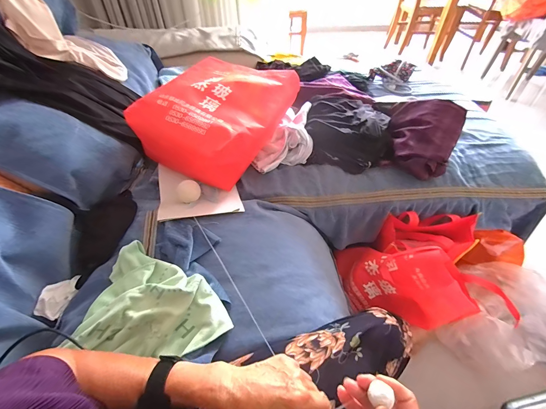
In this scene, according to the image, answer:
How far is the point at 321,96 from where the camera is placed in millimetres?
880

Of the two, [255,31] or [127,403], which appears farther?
[255,31]

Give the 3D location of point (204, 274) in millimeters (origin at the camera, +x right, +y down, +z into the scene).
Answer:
(-136, 140, 536)

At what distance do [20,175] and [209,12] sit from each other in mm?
1426

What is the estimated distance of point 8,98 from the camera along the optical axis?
1.978ft

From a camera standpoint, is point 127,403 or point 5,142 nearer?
point 127,403

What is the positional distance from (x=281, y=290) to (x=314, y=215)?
0.25m

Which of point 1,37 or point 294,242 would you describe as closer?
point 294,242

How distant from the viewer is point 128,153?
721mm

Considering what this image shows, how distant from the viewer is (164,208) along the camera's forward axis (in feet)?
2.06

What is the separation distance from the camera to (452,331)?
2.417ft

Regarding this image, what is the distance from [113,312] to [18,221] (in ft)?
0.89

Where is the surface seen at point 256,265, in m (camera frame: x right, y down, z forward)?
(-0.034, 0.126, 0.558)

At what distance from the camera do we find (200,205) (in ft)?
2.09

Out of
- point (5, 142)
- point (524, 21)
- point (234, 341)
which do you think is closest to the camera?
point (234, 341)

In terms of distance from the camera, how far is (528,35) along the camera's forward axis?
6.261 feet

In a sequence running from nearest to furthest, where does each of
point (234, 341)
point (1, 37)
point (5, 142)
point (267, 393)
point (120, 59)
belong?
point (267, 393), point (234, 341), point (5, 142), point (1, 37), point (120, 59)

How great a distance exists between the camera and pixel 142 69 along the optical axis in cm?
99.0

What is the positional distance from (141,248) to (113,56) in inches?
29.87

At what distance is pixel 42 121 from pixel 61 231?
262mm

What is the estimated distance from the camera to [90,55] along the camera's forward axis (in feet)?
2.79

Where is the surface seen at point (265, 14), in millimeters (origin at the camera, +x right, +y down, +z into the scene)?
(-38, -1016, 1441)

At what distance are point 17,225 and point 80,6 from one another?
1.89 m
